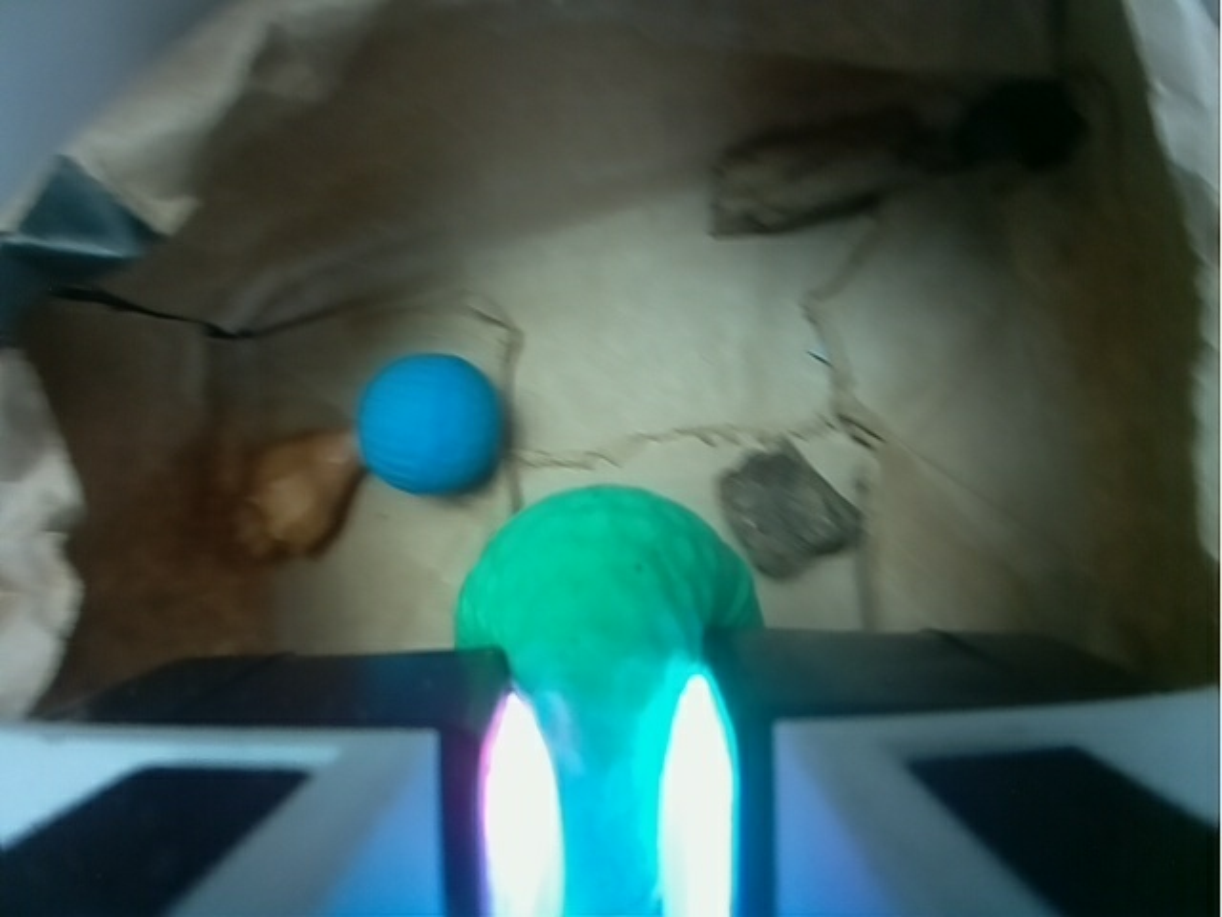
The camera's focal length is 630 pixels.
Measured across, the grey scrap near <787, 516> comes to 2.9 cm.
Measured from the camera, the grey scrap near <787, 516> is 16.5 cm away.
